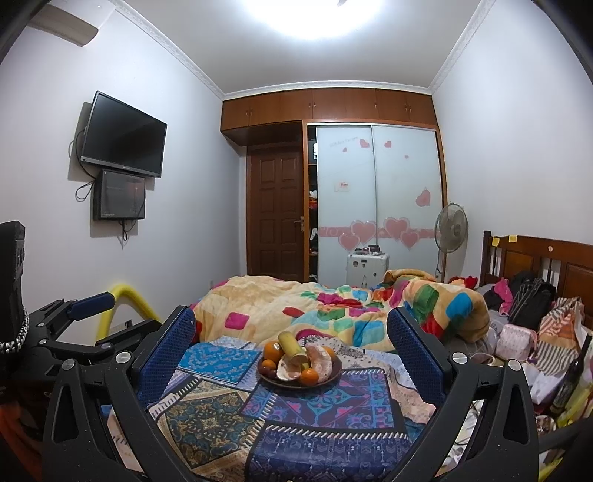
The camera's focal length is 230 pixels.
Determine whether point (x=415, y=209) is located at a distance greater than 0.93 m from the camera.
Yes
Does point (x=471, y=333) sit beyond the 1 m mark from the camera?
No
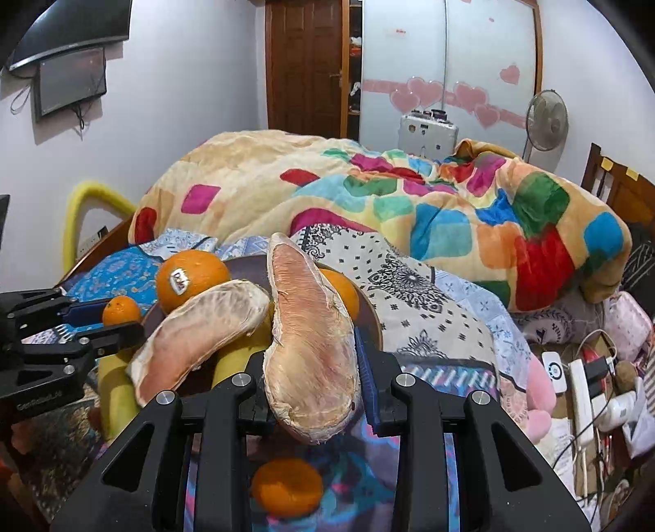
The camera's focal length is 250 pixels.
Determine whether point (x=183, y=92) is located at a distance greater than 2 m from the camera.
No
Does point (x=500, y=117) sit beyond the 3 m mark from the camera?
No
